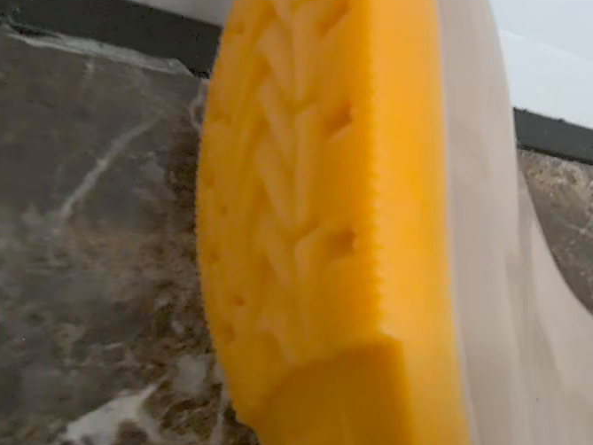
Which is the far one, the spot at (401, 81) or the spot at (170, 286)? spot at (170, 286)
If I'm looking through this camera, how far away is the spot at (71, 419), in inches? 5.8
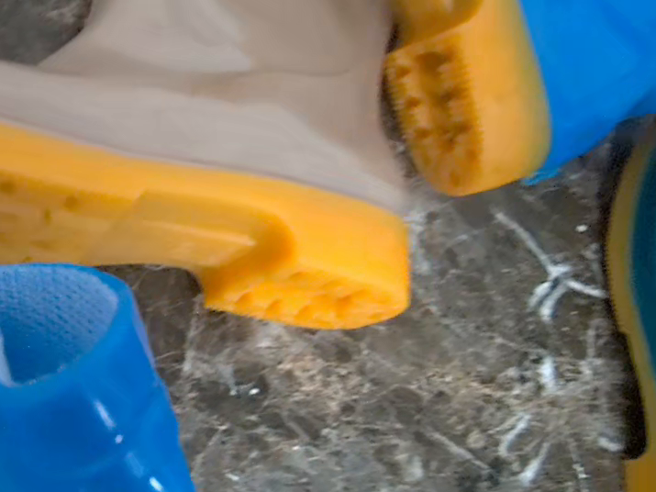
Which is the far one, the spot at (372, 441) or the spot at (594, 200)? spot at (594, 200)
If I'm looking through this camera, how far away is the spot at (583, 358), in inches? 13.8
